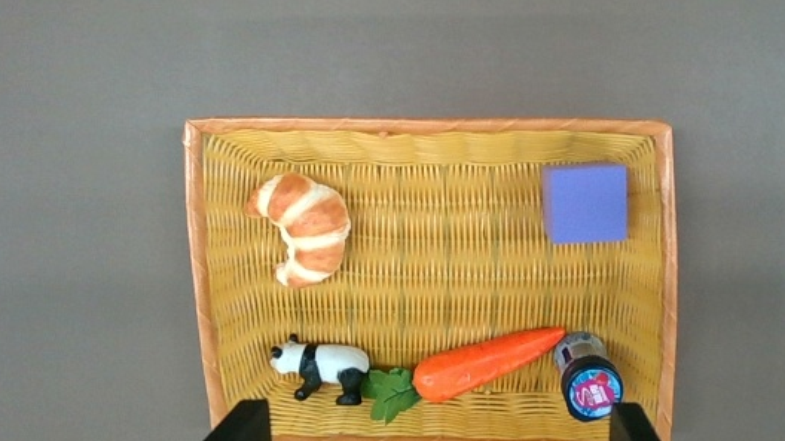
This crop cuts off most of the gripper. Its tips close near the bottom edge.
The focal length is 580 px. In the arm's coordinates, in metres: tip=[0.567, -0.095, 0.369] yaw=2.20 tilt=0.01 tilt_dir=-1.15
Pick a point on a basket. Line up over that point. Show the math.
Basket: pixel (452, 265)
Going straight down, the gripper lands at: (471, 252)
Error right in the picture ≈ -0.018 m
Error up in the picture ≈ -0.011 m
Picture right, in the arm's axes = (cos(yaw), sin(yaw)) = (cos(2.20), sin(2.20)) = (-0.589, 0.808)
Picture up, in the arm's axes = (-sin(yaw), cos(yaw)) = (-0.808, -0.589)
Move = error right * picture right + error up * picture up = -0.018 * (-0.589, 0.808) + (-0.011) * (-0.808, -0.589) = (0.019, -0.008) m
Target = tip + move = (0.567, -0.095) + (0.019, -0.008) = (0.586, -0.103) m
Length of the move = sqrt(0.019^2 + (-0.008)^2) = 0.021 m
Lined up already (within 0.02 m)? 0.021 >= 0.02, so no
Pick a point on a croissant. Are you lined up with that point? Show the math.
Croissant: pixel (308, 211)
Going straight down, the gripper lands at: (471, 252)
Error right in the picture ≈ -0.134 m
Error up in the picture ≈ 0.044 m
Picture right, in the arm's axes = (cos(yaw), sin(yaw)) = (cos(2.20), sin(2.20)) = (-0.589, 0.808)
Picture up, in the arm's axes = (-sin(yaw), cos(yaw)) = (-0.808, -0.589)
Move = error right * picture right + error up * picture up = -0.134 * (-0.589, 0.808) + 0.044 * (-0.808, -0.589) = (0.043, -0.134) m
Target = tip + move = (0.567, -0.095) + (0.043, -0.134) = (0.610, -0.229) m
Length of the move = sqrt(0.043^2 + (-0.134)^2) = 0.141 m
Lined up (within 0.02 m)? 0.141 >= 0.02, so no
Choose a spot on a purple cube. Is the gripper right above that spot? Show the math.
Purple cube: pixel (585, 196)
Going straight down, the gripper lands at: (471, 252)
Error right in the picture ≈ 0.093 m
Error up in the picture ≈ 0.053 m
Picture right, in the arm's axes = (cos(yaw), sin(yaw)) = (cos(2.20), sin(2.20)) = (-0.589, 0.808)
Picture up, in the arm's axes = (-sin(yaw), cos(yaw)) = (-0.808, -0.589)
Move = error right * picture right + error up * picture up = 0.093 * (-0.589, 0.808) + 0.053 * (-0.808, -0.589) = (-0.098, 0.044) m
Target = tip + move = (0.567, -0.095) + (-0.098, 0.044) = (0.469, -0.051) m
Length of the move = sqrt((-0.098)^2 + 0.044^2) = 0.107 m
Lined up (within 0.02 m)? 0.107 >= 0.02, so no
